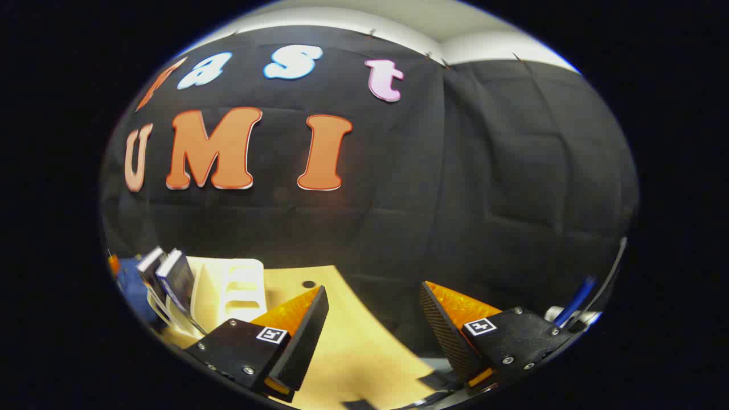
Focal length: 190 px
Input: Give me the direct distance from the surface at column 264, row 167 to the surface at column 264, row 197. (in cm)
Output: Just about 12.2 cm.
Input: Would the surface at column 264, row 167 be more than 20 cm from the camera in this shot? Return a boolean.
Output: True
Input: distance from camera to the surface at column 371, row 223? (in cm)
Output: The surface at column 371, row 223 sits about 80.5 cm away.
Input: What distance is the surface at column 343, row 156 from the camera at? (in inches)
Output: Around 26.3 in.
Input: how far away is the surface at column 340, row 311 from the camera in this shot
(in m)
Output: The depth is 0.493 m.
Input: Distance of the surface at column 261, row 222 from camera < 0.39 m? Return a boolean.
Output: False
